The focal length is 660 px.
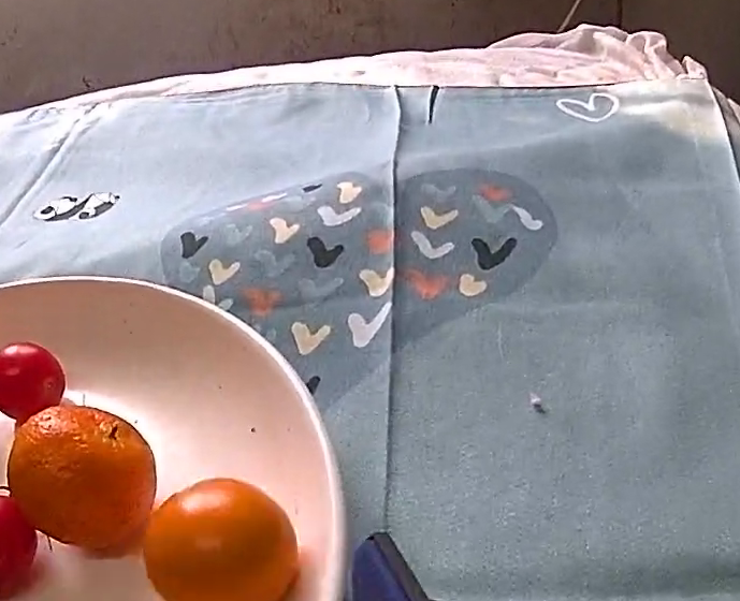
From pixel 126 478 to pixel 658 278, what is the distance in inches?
8.35

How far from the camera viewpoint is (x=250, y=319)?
0.25 m

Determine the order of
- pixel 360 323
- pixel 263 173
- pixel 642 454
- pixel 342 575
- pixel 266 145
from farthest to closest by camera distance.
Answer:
pixel 266 145 → pixel 263 173 → pixel 360 323 → pixel 642 454 → pixel 342 575

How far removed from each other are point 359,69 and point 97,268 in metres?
0.29

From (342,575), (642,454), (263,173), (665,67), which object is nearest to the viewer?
(342,575)

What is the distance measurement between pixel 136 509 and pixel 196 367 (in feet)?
0.20

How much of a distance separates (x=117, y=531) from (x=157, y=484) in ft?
0.09

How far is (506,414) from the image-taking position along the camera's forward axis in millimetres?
208

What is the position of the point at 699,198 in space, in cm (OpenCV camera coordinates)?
(16.4, -5.2, 29.2)

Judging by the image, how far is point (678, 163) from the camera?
12.48 inches

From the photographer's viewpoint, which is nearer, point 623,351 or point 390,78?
point 623,351

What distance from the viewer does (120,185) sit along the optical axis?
0.38 m

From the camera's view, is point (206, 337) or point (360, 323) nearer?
point (206, 337)

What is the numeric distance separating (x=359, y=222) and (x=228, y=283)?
6.0cm

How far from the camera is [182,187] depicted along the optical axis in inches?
14.17

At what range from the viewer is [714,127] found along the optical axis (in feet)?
1.12

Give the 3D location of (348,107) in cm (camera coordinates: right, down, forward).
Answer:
(-0.9, -12.4, 41.6)

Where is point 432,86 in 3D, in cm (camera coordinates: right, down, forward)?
(4.9, -14.6, 44.0)

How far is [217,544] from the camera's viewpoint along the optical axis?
0.14 m

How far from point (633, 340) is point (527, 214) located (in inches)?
3.10

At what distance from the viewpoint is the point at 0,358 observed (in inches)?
8.28

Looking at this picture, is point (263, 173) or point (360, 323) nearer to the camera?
point (360, 323)

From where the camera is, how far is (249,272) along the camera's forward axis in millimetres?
263
